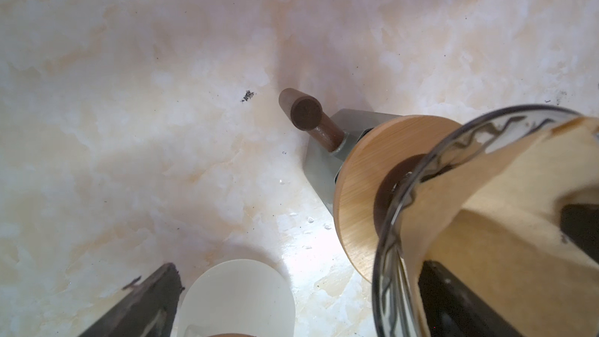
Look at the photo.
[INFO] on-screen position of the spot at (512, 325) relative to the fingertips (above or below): below
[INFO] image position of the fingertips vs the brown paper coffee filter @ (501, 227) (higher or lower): lower
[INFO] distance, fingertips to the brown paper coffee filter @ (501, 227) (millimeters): 99
